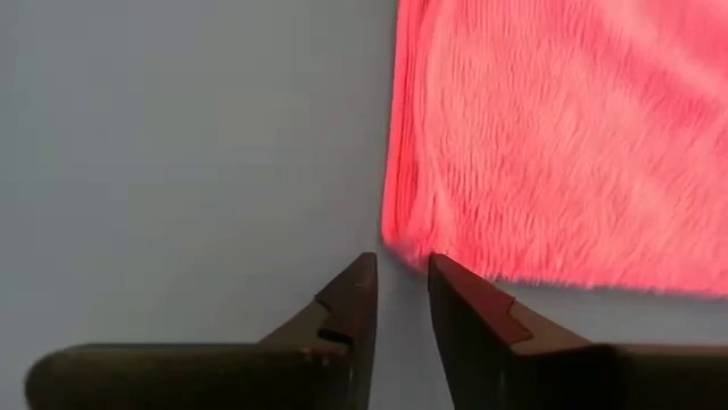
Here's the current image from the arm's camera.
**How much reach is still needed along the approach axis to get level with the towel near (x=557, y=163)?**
About 5.0 centimetres along the axis.

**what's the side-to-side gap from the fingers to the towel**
Estimate: 6.8 centimetres right.

